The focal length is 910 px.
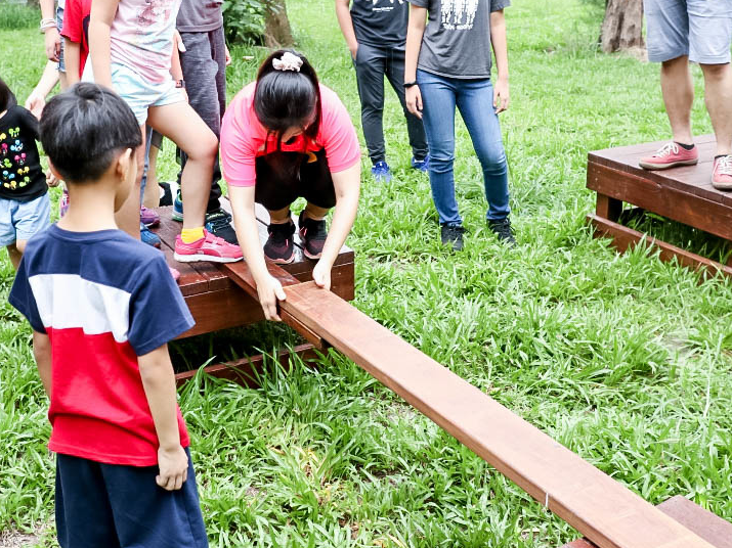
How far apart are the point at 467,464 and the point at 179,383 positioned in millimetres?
1204

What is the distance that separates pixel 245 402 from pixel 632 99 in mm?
6101

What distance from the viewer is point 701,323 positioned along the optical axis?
399 cm

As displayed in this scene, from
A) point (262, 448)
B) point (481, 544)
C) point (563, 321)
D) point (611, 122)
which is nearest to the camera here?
point (481, 544)

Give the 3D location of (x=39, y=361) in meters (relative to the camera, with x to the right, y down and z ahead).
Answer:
(-0.76, 0.20, 2.14)

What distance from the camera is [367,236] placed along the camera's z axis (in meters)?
4.97

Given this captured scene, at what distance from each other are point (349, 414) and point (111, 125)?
1763mm

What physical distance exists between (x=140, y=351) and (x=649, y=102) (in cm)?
728

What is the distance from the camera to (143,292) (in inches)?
73.4

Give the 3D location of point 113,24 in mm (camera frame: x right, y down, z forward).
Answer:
(-932, -923, 3339)

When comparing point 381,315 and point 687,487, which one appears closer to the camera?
point 687,487

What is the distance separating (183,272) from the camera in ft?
11.7

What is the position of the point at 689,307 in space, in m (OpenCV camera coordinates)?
(1.48, 0.15, 4.18)

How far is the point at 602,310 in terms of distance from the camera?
4145 mm

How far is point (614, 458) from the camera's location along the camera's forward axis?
9.81ft

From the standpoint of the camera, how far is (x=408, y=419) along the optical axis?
340 cm

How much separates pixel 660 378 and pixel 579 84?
6.23 metres

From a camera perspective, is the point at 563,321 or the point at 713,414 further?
the point at 563,321

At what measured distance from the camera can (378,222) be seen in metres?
5.13

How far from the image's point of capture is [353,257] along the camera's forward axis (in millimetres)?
3666

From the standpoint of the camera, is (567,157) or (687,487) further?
(567,157)

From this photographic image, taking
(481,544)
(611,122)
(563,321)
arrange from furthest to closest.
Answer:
(611,122) > (563,321) > (481,544)

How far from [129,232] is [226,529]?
123 centimetres
